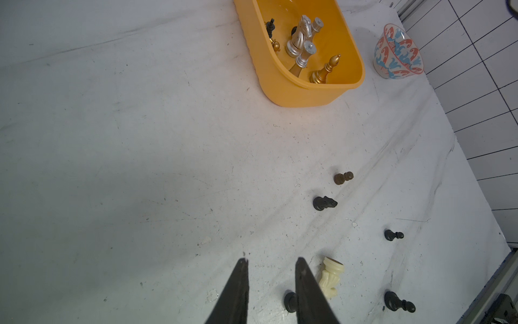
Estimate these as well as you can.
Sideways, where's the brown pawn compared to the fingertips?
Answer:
Right: 4.3 in.
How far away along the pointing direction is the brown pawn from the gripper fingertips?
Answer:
About 6.5 in.
